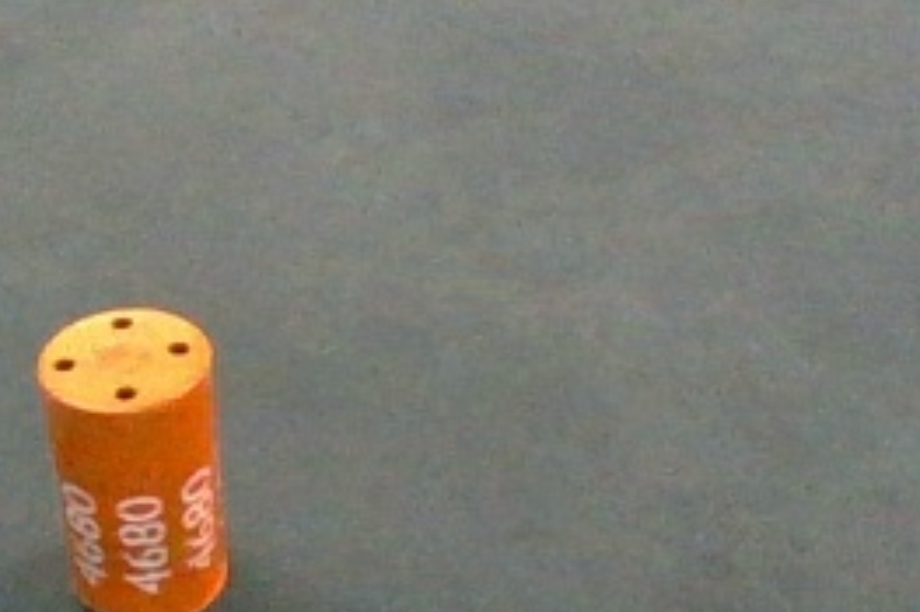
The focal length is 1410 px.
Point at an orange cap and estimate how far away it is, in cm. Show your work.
Position in the image: (138, 473)
Endpoints: (57, 477), (218, 465)
Size in pixels = √((218 - 57)² + (477 - 465)²) = 161 px
True size ≈ 4.2 cm
Depth = focal length × true size / size in pixels = 1410 × 4.2 / 161 = 36.8 cm
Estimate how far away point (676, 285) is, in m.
0.562
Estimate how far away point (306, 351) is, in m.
0.511
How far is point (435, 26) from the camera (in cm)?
80.1
